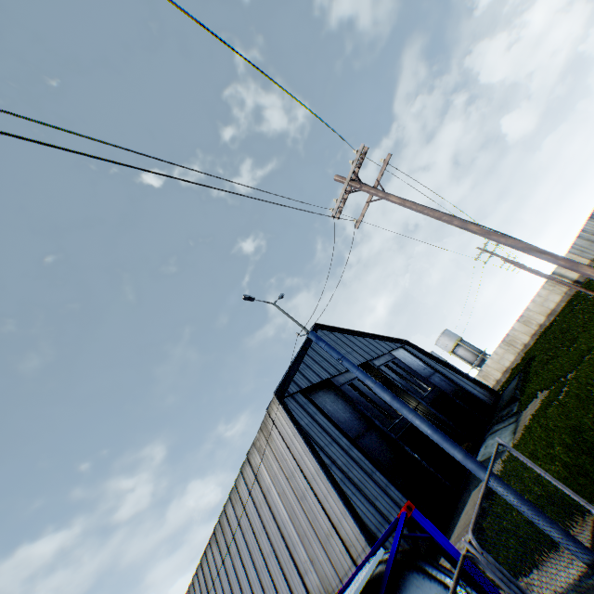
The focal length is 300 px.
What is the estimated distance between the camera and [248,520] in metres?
19.9

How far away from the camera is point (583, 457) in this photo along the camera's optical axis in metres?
8.14

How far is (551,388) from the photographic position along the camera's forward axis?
18.3 metres

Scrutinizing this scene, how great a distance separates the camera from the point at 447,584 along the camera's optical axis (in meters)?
4.11

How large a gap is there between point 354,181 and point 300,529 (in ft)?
57.8

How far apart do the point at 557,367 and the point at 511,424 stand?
18.3 feet

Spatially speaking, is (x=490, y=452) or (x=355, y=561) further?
(x=490, y=452)

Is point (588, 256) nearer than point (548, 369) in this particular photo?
No

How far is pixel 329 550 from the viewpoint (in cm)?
1436

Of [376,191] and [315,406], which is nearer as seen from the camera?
[376,191]

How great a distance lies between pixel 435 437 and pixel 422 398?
2039 centimetres

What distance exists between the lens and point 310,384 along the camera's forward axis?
71.2ft

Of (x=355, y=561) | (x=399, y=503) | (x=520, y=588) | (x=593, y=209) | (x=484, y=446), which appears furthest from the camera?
(x=484, y=446)

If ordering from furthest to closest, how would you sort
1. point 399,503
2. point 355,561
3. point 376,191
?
point 399,503 → point 355,561 → point 376,191

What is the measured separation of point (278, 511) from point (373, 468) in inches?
245

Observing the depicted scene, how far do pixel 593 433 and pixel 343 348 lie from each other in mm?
20691

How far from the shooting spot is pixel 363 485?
1556 centimetres

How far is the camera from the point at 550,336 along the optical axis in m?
30.9

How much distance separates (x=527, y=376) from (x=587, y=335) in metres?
12.4

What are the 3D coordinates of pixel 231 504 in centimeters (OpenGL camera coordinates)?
(-479, -1519, -2175)

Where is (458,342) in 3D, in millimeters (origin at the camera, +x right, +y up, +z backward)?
(31430, -8786, -57969)

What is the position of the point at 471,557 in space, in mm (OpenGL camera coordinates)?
(2457, -3657, -4172)

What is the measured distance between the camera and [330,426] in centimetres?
1861
